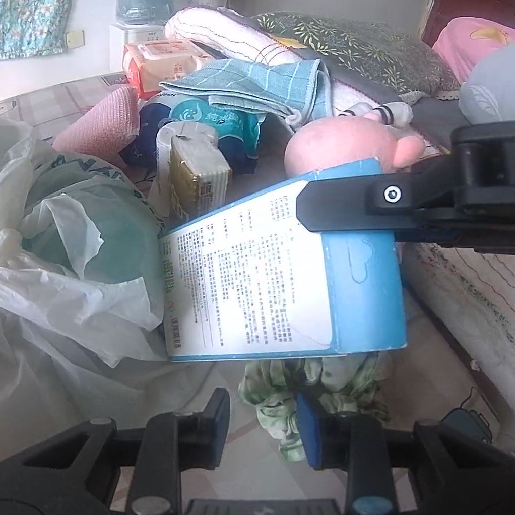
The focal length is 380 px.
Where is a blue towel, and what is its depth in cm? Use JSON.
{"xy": [291, 91], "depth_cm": 36.2}
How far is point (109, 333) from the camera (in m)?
0.15
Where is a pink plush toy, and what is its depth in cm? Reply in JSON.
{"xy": [344, 139], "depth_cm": 25.6}
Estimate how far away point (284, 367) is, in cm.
19.3
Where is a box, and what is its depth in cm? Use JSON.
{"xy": [254, 284], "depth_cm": 15.2}
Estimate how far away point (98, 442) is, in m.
0.08
